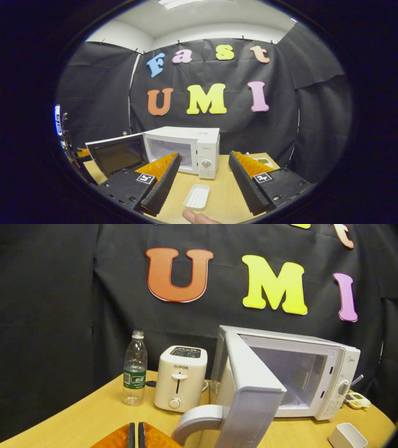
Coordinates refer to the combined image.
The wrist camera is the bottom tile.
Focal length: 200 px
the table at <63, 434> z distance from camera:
25cm
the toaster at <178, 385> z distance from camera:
43cm
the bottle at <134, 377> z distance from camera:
42cm
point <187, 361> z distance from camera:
43cm
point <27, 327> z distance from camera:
47cm
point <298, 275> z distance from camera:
81cm
